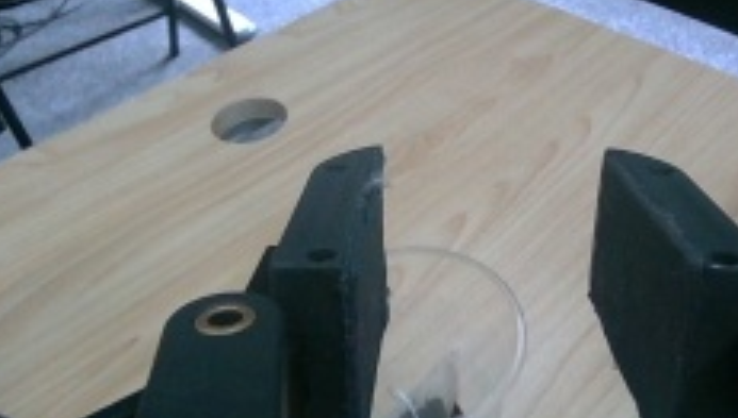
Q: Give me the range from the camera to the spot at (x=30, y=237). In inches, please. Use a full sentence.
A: The estimated depth of the spot at (x=30, y=237) from the camera is 16.1 inches.
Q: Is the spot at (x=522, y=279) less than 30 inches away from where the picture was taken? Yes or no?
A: Yes.
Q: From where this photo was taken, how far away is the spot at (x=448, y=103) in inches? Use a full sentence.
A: Seen from the camera, the spot at (x=448, y=103) lies at a depth of 18.2 inches.
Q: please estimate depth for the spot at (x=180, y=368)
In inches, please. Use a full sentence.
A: The spot at (x=180, y=368) has a depth from the camera of 2.6 inches.
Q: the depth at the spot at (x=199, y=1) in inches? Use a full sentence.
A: The depth of the spot at (x=199, y=1) is 71.4 inches.
